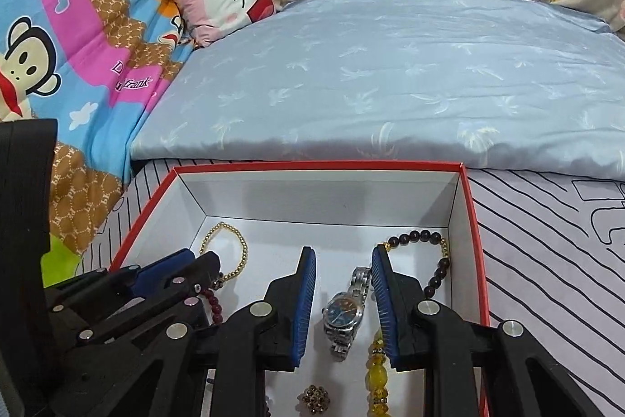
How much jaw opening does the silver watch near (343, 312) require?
Around 2.1 cm.
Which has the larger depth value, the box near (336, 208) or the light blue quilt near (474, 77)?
The light blue quilt.
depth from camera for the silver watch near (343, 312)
Around 14.8 cm.
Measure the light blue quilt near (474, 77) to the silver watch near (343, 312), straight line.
Around 30.8 cm.
